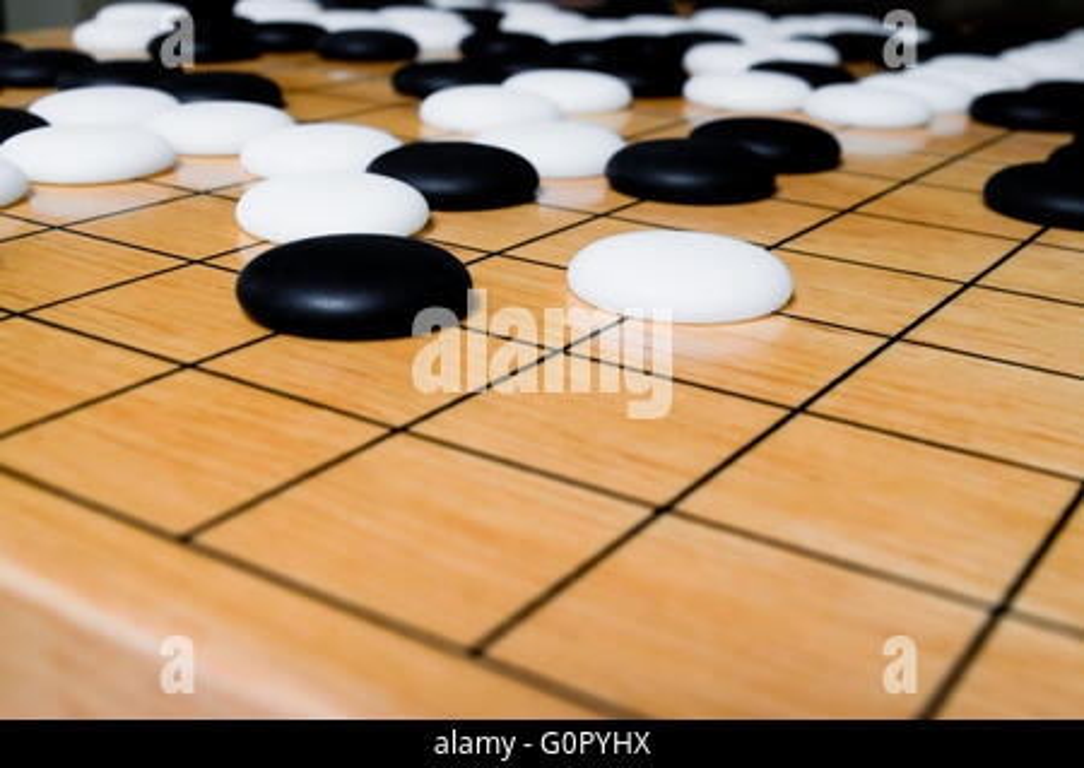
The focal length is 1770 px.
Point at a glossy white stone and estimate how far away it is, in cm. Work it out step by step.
Pixel: (680, 278)
Edges: (569, 270), (793, 285)
Size in the image = √((793 − 569)² + (285 − 270)²) = 225 px
Physical size ≈ 2.2 cm
Distance from the camera = focal length × physical size / size in the image = 1770 × 2.2 / 225 = 17.3 cm
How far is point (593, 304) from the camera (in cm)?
17.7
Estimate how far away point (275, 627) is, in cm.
12.5
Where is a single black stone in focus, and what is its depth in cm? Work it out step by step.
Pixel: (352, 287)
Edges: (237, 292), (470, 282)
Size in the image = √((470 − 237)² + (292 − 282)²) = 233 px
Physical size ≈ 2.2 cm
Distance from the camera = focal length × physical size / size in the image = 1770 × 2.2 / 233 = 16.7 cm
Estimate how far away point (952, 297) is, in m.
0.184
